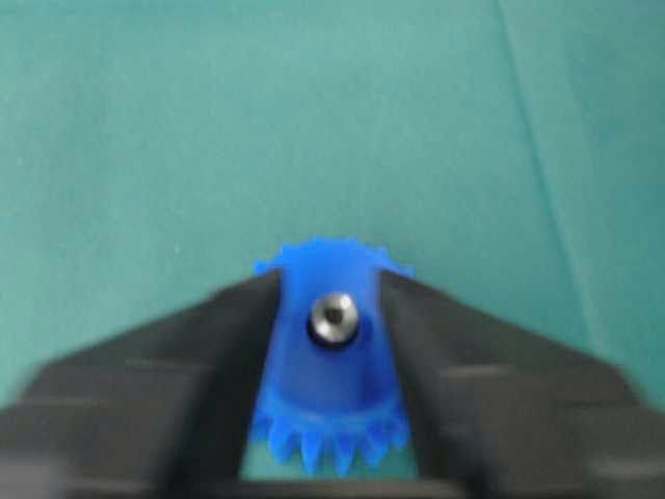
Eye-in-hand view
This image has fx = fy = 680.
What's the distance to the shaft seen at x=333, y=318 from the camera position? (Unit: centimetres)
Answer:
Roughly 17.0 centimetres.
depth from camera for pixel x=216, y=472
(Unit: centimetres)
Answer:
Roughly 10.9 centimetres.
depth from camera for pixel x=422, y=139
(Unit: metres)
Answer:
Roughly 0.249 metres.
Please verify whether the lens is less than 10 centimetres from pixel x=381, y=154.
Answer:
No.
